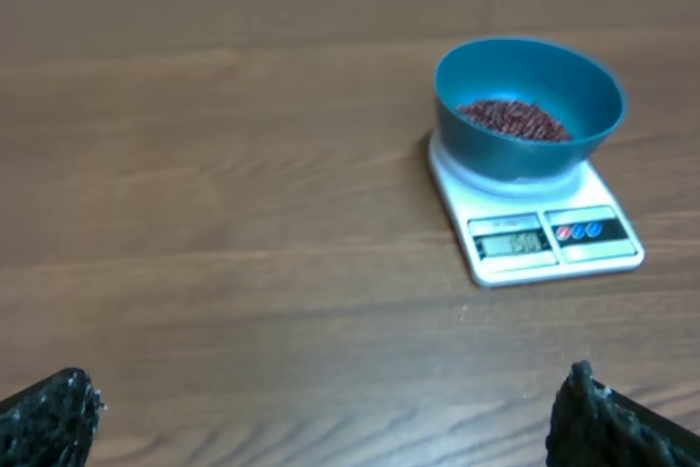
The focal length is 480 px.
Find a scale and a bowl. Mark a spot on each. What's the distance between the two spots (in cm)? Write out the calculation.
Scale: pixel (545, 230), depth: about 43.0 cm
Bowl: pixel (528, 70), depth: about 49.7 cm
Offset in the image plane: about 16.6 cm
Depth offset = 49.7 - 43.0 = 6.7 cm
Distance = sqrt(offset in the image plane^2 + depth offset^2) = sqrt(16.6^2 + 6.7^2) = 17.9 cm
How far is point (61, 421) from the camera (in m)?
0.084
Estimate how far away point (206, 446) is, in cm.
33.1
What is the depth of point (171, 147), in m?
0.541
